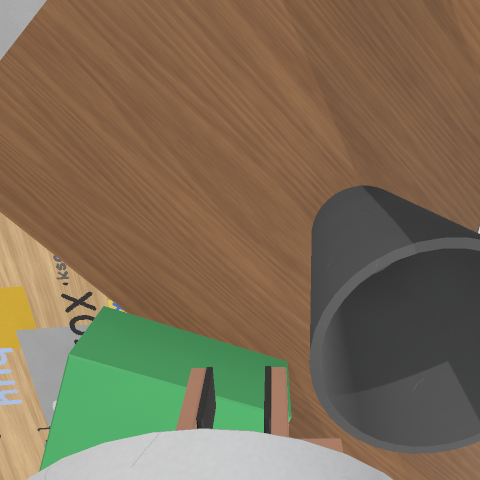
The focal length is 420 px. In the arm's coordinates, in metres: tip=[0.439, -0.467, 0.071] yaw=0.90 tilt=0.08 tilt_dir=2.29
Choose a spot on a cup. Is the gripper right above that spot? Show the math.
Cup: at (424, 325)
Where the gripper would land: (252, 246)
Error right in the picture ~ 0.072 m
Error up in the picture ~ -0.015 m
Picture right, in the arm's axes = (cos(yaw), sin(yaw)) = (cos(0.90), sin(0.90)) = (0.622, 0.783)
Picture up, in the arm's axes = (-sin(yaw), cos(yaw)) = (-0.783, 0.622)
Move = error right * picture right + error up * picture up = 0.072 * (0.622, 0.783) + (-0.015) * (-0.783, 0.622) = (0.057, 0.047) m
Target = tip + move = (0.439, -0.467) + (0.057, 0.047) = (0.496, -0.420) m
Distance to move = sqrt(0.057**2 + 0.047**2) = 0.074 m
Lined up (within 0.02 m)? 0.074 >= 0.02, so no
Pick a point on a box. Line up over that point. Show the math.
Box: at (149, 383)
Where the gripper would land: (252, 246)
Error right in the picture ~ -0.048 m
Error up in the picture ~ -0.049 m
Picture right, in the arm's axes = (cos(yaw), sin(yaw)) = (cos(0.90), sin(0.90)) = (0.622, 0.783)
Picture up, in the arm's axes = (-sin(yaw), cos(yaw)) = (-0.783, 0.622)
Move = error right * picture right + error up * picture up = -0.048 * (0.622, 0.783) + (-0.049) * (-0.783, 0.622) = (0.009, -0.068) m
Target = tip + move = (0.439, -0.467) + (0.009, -0.068) = (0.448, -0.535) m
Distance to move = sqrt(0.009**2 + (-0.068)**2) = 0.069 m
Lined up before moving (within 0.02 m)? 0.069 >= 0.02, so no
